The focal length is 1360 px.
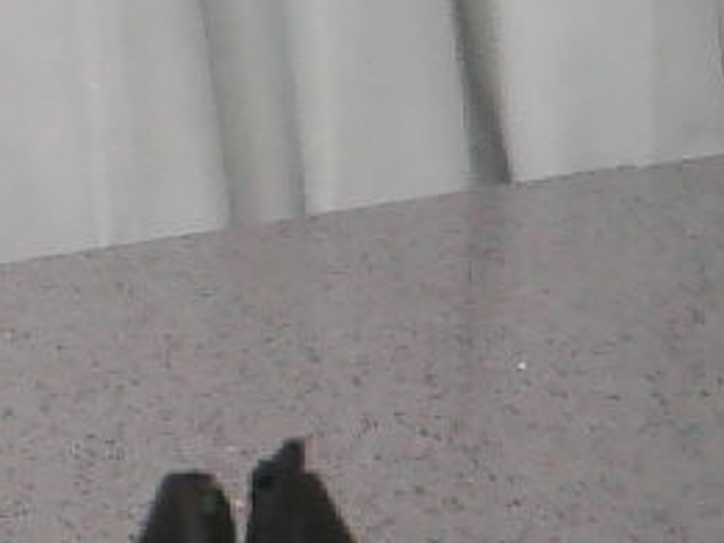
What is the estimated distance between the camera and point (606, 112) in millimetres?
729

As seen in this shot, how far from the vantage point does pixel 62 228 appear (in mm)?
663

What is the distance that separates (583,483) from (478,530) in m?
0.04

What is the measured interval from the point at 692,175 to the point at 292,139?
20.9 cm

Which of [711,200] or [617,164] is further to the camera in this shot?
[617,164]

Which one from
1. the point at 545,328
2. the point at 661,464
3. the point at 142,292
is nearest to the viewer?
the point at 661,464

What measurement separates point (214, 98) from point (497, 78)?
6.01 inches

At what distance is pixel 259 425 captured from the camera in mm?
500

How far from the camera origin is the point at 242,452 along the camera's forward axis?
484 millimetres

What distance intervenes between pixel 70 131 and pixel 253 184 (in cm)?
10.5

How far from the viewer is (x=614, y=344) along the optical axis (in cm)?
55.1

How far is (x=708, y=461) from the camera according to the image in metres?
0.47

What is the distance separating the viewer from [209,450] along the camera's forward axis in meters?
0.48

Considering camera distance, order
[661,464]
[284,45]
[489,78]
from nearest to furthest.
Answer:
[661,464]
[284,45]
[489,78]

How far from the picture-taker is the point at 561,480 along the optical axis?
0.46 meters

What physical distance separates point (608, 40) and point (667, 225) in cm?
10.9

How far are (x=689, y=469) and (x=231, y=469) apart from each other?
5.95 inches

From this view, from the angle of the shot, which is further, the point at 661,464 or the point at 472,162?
the point at 472,162

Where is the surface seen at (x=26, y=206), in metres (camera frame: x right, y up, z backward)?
(-0.163, 0.031, -0.655)

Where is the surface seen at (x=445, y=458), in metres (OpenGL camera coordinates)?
(0.028, -0.063, -0.476)

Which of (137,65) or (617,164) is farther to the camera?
(617,164)

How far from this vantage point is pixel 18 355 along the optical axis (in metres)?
0.56

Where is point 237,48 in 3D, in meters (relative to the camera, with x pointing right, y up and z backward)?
(-0.062, 0.111, -0.672)
